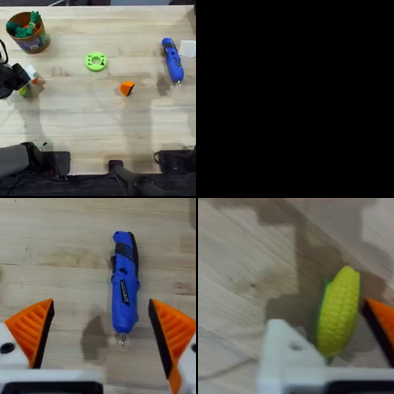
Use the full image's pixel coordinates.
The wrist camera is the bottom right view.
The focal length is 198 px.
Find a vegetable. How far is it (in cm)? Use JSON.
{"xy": [338, 311], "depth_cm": 16.9}
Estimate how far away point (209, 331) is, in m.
0.193
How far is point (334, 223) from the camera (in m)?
0.169
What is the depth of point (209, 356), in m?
0.203
